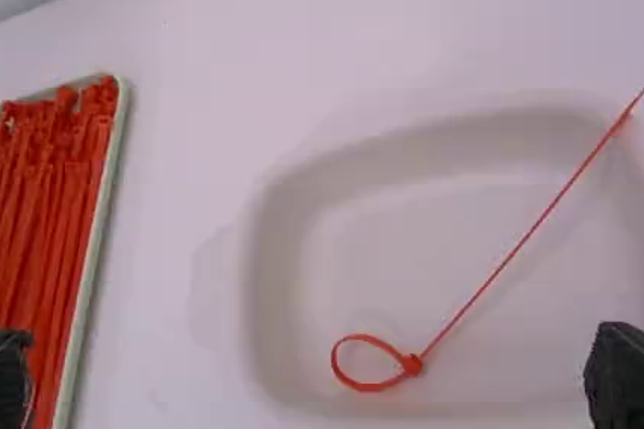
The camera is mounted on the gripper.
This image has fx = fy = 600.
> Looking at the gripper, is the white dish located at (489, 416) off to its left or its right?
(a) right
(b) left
a
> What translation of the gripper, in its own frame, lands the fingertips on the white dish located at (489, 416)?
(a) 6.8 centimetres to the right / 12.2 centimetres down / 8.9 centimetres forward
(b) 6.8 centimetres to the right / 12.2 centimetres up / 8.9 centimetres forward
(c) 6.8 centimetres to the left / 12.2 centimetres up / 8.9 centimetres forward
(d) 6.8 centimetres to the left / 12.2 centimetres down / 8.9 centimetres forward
a
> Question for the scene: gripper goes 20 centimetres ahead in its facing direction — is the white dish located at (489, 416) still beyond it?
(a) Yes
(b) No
b
